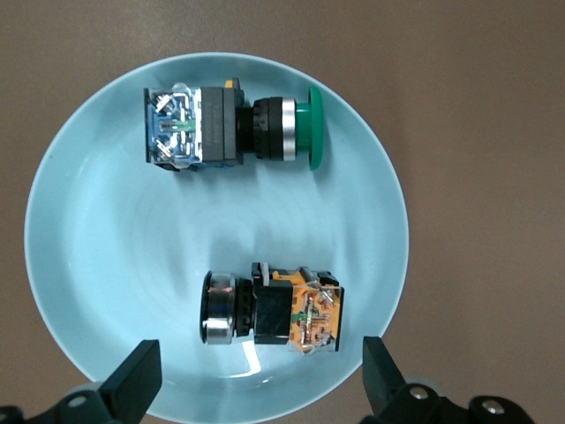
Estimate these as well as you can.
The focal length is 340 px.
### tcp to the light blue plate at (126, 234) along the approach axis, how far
The light blue plate at (126, 234) is 1.9 cm ahead.

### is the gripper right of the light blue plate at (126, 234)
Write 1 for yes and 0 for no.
1

